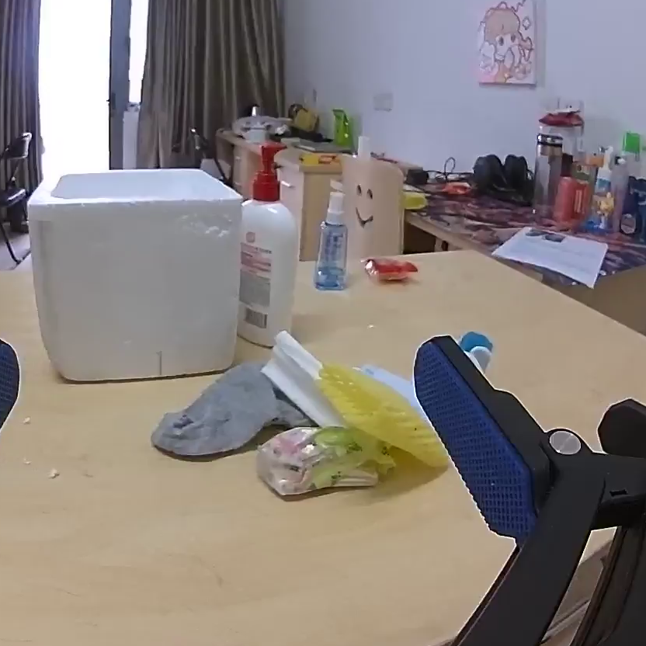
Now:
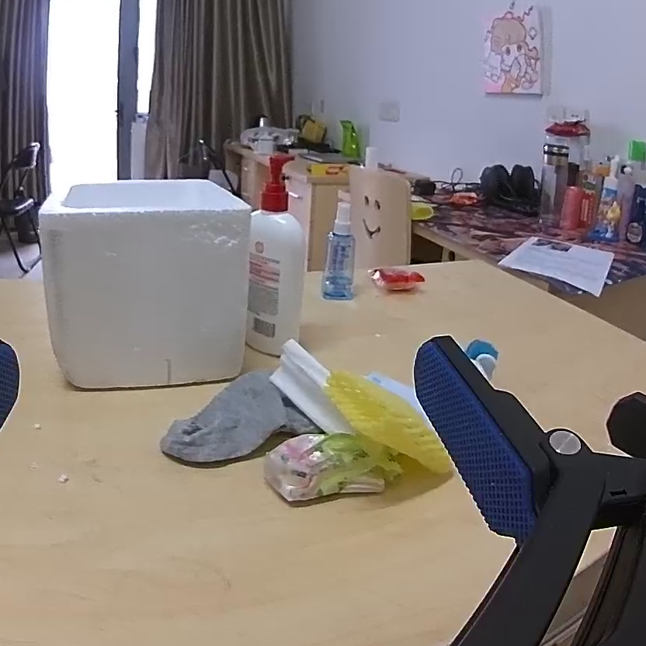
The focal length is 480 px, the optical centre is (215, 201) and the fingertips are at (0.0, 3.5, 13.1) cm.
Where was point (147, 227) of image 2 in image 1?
[138, 218]
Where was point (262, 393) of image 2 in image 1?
[254, 385]
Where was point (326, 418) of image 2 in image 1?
[319, 411]
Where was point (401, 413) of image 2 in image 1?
[395, 407]
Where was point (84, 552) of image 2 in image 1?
[76, 550]
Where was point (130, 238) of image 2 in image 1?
[121, 229]
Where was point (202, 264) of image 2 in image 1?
[192, 254]
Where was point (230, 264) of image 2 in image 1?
[221, 254]
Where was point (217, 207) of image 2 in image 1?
[208, 197]
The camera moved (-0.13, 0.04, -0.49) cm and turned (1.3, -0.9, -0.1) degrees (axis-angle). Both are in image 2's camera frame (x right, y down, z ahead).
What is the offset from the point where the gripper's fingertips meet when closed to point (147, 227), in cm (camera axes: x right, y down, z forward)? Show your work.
In image 1: (138, 218)
Lens distortion: small
With the camera's turn undone = (138, 218) rotated by (-1.3, 0.9, 0.1) degrees = (146, 229)
Shift in y = 229 - 227 = 2 px, too small to triangulate
Depth: about 37.4 cm
Right of the camera = (x - centre x) * depth / focal length = (147 - 215) * 37.4 / 480 = -5.3 cm
Down from the camera = (y - centre y) * depth / focal length = (227 - 201) * 37.4 / 480 = 2.0 cm
From the fingertips = (right, down, depth) - fingertips = (-5.3, 2.0, 37.4) - (0.0, 3.5, 13.1) = (-5.3, -1.5, 24.3) cm
Between the fingers? no
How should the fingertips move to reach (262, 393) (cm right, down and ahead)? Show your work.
In image 1: (254, 385)
Lens distortion: small
With the camera's turn undone = (254, 385) rotated by (-1.3, 0.9, 0.1) degrees = (262, 398)
Shift in y = 398 - 393 = 5 px, too small to triangulate
Depth: about 35.0 cm
Right of the camera: about 3.7 cm
Down from the camera: about 14.8 cm
From the fingertips = (right, down, depth) - fingertips = (3.7, 14.8, 35.0) - (0.0, 3.5, 13.1) = (3.7, 11.3, 21.9) cm
Between the fingers? no
